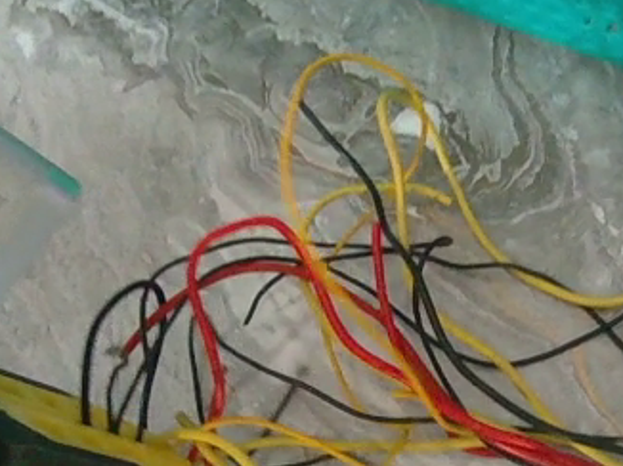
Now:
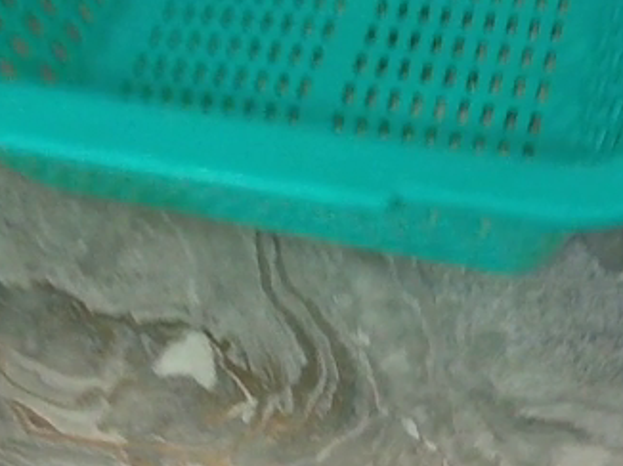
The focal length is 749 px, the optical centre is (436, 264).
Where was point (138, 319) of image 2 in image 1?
[383, 85]
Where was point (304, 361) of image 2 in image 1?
[517, 143]
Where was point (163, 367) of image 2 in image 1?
[397, 126]
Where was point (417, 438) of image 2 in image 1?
[602, 222]
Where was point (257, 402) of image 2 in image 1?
[470, 167]
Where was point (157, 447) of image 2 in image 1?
[382, 187]
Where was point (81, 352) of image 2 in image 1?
[333, 102]
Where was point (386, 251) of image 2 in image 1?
[611, 60]
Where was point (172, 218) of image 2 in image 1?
[426, 8]
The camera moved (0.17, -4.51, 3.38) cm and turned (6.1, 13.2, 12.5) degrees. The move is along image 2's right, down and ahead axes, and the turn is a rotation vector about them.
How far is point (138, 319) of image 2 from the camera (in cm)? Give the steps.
Same point in image 1: (383, 85)
Lens distortion: small
Without the rotation = (383, 85) rotated by (-6.1, -13.2, -12.5) degrees = (177, 196)
Shift in y = 196 - 319 = -123 px
Pixels from centre = 196 - 264 = -68 px
Depth = (focal length * move down - pixels from centre * move ahead) / shift = (749 * (-4.51) - (-68) * 3.38) / (-123) = (-3377.99 - (-229.84)) / (-123) = -3148.15 / (-123) = 25.6 cm
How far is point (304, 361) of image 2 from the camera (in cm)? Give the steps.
Same point in image 1: (517, 143)
Lens distortion: small
Without the rotation = (517, 143) rotated by (-6.1, -13.2, -12.5) degrees = (326, 227)
Shift in y = 227 - 361 = -134 px
Pixels from centre = 227 - 264 = -37 px
Depth = (focal length * move down - pixels from centre * move ahead) / shift = (749 * (-4.51) - (-37) * 3.38) / (-134) = (-3377.99 - (-125.06)) / (-134) = -3252.93 / (-134) = 24.3 cm
